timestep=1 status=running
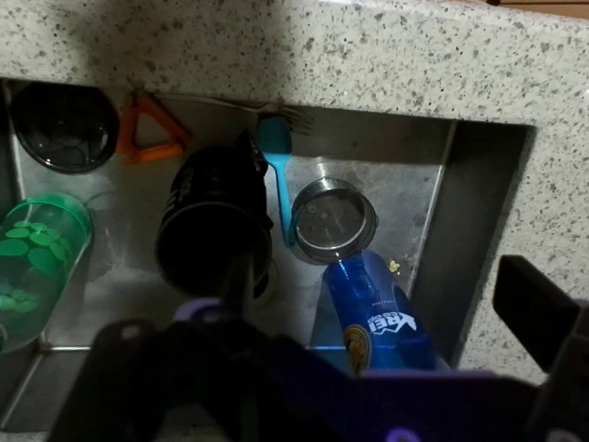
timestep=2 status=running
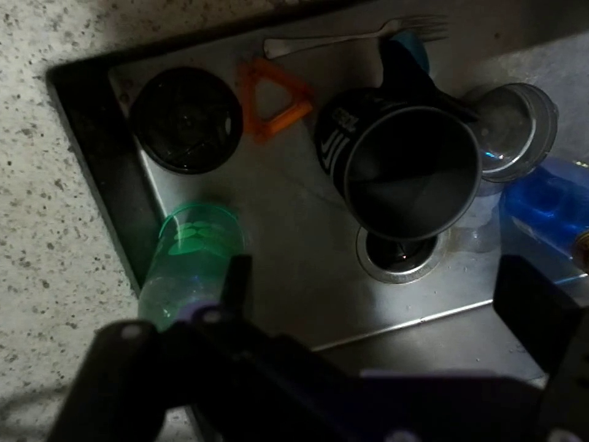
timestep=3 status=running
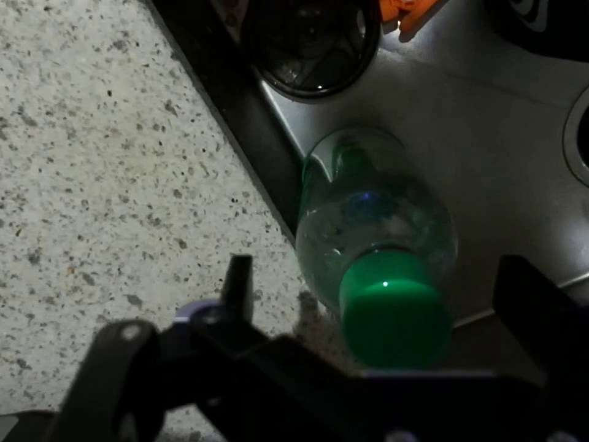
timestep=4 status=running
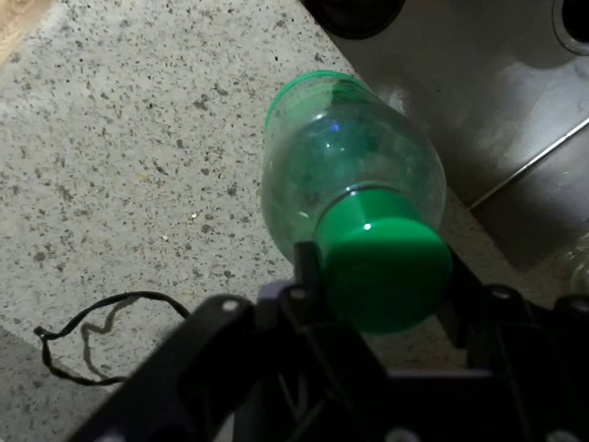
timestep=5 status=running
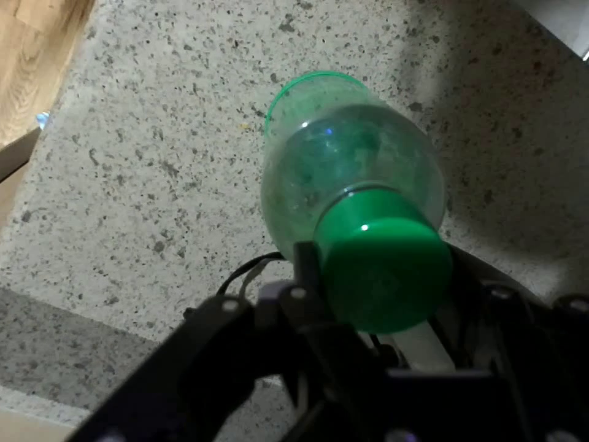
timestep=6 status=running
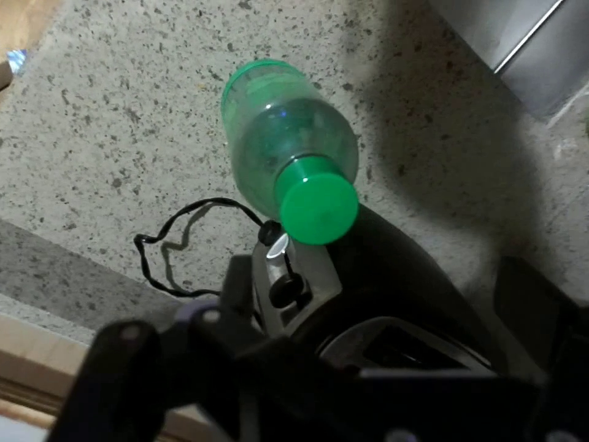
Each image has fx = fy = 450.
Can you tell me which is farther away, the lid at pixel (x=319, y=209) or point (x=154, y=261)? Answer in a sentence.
Comparing the lid at pixel (x=319, y=209) with point (x=154, y=261), the object at greater depth is point (x=154, y=261).
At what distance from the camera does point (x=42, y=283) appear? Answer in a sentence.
Looking through the camera, point (x=42, y=283) is about 430 mm away.
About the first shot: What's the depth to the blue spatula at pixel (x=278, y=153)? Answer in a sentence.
Measured from the camera, the blue spatula at pixel (x=278, y=153) is 536 mm away.
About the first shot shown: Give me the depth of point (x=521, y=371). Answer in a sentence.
Looking through the camera, point (x=521, y=371) is about 560 mm away.
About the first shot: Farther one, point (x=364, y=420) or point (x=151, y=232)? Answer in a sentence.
When point (x=364, y=420) and point (x=151, y=232) are compared by camera distance, the farther is point (x=151, y=232).
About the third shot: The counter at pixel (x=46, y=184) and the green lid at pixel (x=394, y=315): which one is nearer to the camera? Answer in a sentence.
From the camera's viewpoint, the closer of the counter at pixel (x=46, y=184) and the green lid at pixel (x=394, y=315) is the green lid.
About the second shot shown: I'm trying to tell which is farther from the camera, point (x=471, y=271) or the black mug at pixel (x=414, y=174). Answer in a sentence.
Ranking point (x=471, y=271) and the black mug at pixel (x=414, y=174) by depth, the farther comes out as point (x=471, y=271).
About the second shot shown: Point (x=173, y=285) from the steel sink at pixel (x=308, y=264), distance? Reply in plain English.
Straight-line distance, point (x=173, y=285) to the steel sink at pixel (x=308, y=264): 255 mm.
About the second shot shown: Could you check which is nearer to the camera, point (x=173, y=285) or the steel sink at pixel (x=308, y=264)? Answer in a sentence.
Checking point (x=173, y=285) against the steel sink at pixel (x=308, y=264), the one with less depth is point (x=173, y=285).
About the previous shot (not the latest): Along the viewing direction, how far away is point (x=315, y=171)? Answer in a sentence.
The image puts point (x=315, y=171) at a depth of 181 mm.
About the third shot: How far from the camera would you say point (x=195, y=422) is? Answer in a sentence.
Point (x=195, y=422) lies at roughly 328 mm from the camera.
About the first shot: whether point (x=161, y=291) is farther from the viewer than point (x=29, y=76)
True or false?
True.
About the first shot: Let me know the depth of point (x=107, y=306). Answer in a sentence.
The distance between the lens and point (x=107, y=306) is 614 mm.
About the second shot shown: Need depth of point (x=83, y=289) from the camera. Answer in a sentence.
The camera is separated from point (x=83, y=289) by 346 mm.
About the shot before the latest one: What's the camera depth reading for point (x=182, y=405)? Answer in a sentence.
Point (x=182, y=405) is at a depth of 86 mm.
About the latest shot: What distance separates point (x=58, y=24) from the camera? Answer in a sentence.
The depth of point (x=58, y=24) is 389 mm.
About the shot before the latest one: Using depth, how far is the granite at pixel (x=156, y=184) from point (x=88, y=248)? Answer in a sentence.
In the real scene, the granite at pixel (x=156, y=184) and point (x=88, y=248) are separated by 87 mm, point to point.
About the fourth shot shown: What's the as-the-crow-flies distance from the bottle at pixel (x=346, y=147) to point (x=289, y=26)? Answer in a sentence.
The distance from the bottle at pixel (x=346, y=147) to point (x=289, y=26) is 215 mm.
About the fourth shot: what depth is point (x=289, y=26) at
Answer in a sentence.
From where the picture was taken, point (x=289, y=26) is about 353 mm away.
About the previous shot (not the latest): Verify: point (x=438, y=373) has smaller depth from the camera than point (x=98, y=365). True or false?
True.
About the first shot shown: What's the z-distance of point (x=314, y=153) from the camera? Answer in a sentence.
The image puts point (x=314, y=153) at a depth of 562 mm.
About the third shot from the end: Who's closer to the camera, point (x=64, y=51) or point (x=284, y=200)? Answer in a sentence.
Between point (x=64, y=51) and point (x=284, y=200), the one that comes first in depth is point (x=284, y=200).
